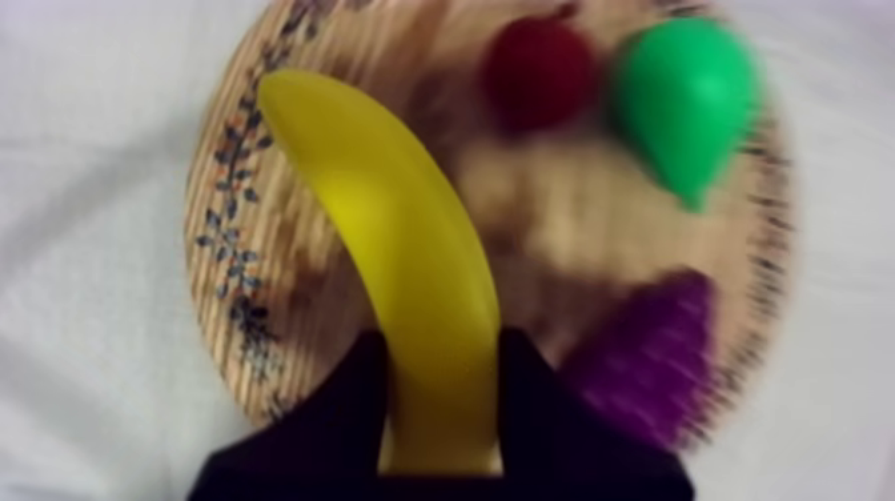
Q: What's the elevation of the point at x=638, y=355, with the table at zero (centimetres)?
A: 4.0 cm
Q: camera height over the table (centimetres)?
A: 21.7 cm
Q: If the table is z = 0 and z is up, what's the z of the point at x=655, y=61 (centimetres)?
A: 4.1 cm
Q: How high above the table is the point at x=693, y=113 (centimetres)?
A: 4.7 cm
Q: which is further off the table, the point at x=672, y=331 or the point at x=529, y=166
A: the point at x=672, y=331
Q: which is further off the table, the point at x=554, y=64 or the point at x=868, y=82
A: the point at x=554, y=64
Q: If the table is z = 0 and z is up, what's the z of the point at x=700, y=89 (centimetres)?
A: 5.1 cm
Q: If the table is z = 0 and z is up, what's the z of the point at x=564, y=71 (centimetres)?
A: 4.0 cm
